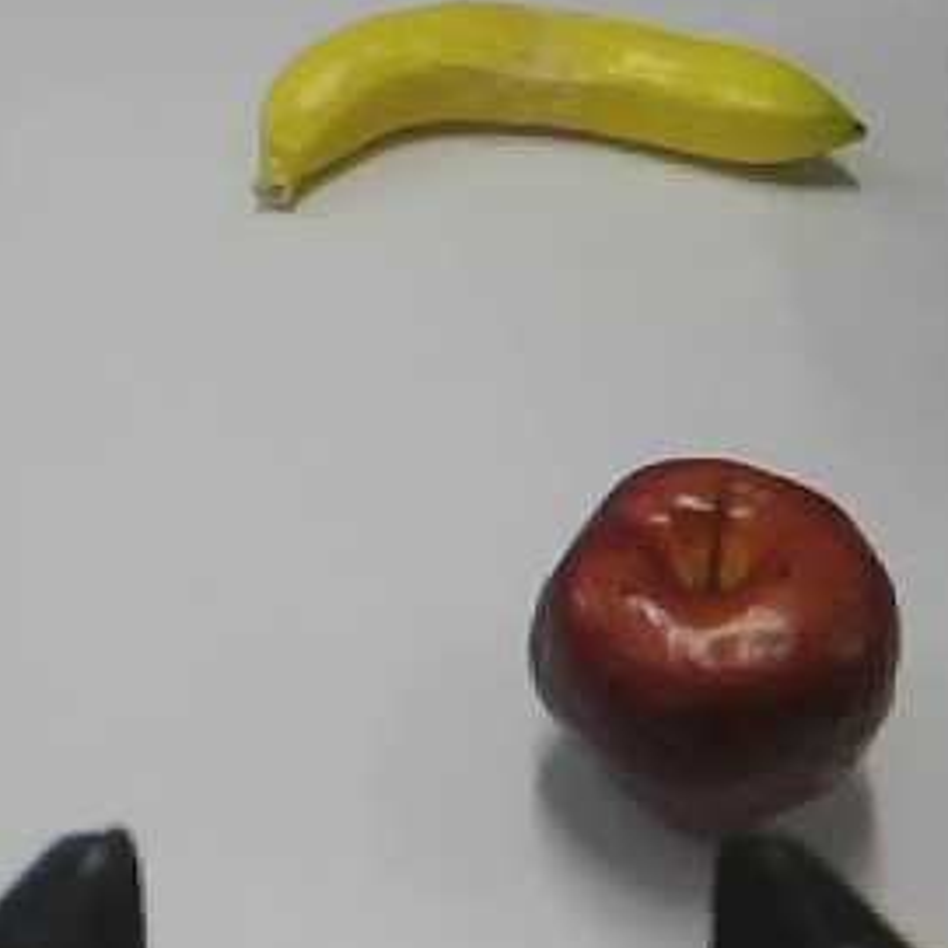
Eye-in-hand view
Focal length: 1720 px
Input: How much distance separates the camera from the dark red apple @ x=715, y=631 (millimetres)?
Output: Roughly 322 mm.
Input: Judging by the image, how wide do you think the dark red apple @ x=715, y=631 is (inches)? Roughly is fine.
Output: Roughly 3 in.
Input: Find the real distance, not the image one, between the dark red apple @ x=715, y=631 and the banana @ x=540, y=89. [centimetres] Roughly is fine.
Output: Roughly 23 cm.
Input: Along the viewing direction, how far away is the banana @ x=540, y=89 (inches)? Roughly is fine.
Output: Roughly 20 in.
